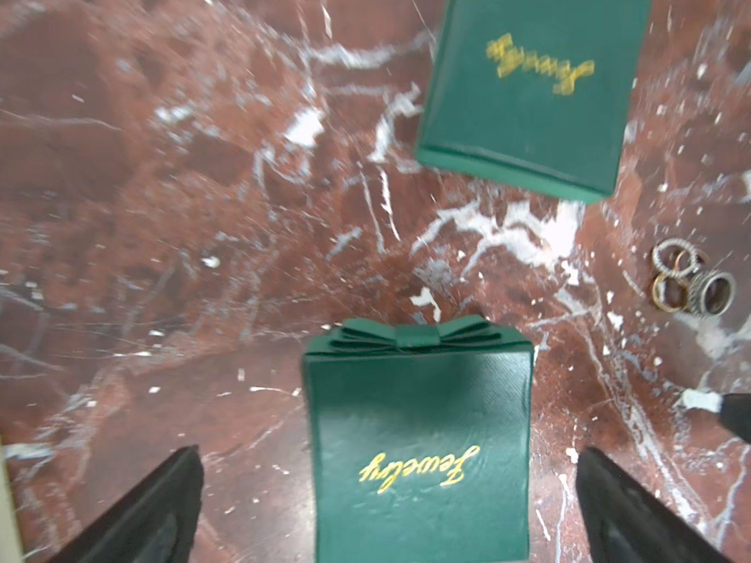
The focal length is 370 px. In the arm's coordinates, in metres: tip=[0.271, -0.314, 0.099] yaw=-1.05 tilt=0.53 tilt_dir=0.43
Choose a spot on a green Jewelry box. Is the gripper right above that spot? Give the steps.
Green Jewelry box: at (417, 396)
Spot straight below the gripper: (385, 417)
Error right in the picture ≈ 0.011 m
Error up in the picture ≈ 0.007 m
Picture right, in the arm's axes = (cos(yaw), sin(yaw)) = (cos(-1.05), sin(-1.05)) = (0.498, -0.867)
Picture up, in the arm's axes = (-sin(yaw), cos(yaw)) = (0.867, 0.498)
Move = error right · picture right + error up · picture up = 0.011 · (0.498, -0.867) + 0.007 · (0.867, 0.498) = (0.012, -0.006) m
Target = tip + move = (0.271, -0.314) + (0.012, -0.006) = (0.283, -0.320) m
Distance to move = √(0.012² + (-0.006)²) = 0.013 m
Lined up (within 0.02 m)? 0.013 < 0.02, so yes
